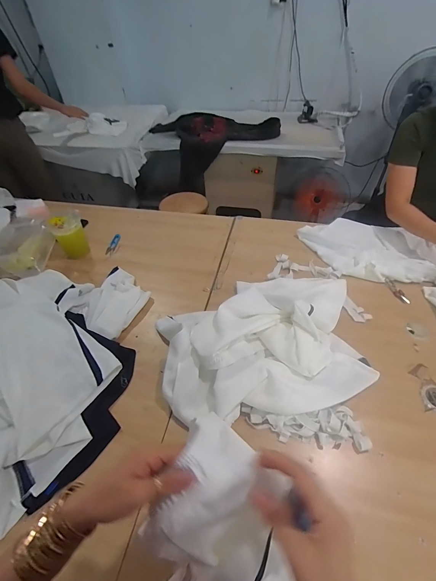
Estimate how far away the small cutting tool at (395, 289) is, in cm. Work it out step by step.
Edge pixels: (385, 278), (408, 304)
Physical span across the line of sight: about 11.1 cm
Span in pixels = sqrt((408 - 385)^2 + (304 - 278)^2) = 35 px
Focal length: about 280 px
Distance = focal length * physical span / span in pixels = 280 * 11.1 / 35 = 88.8 cm
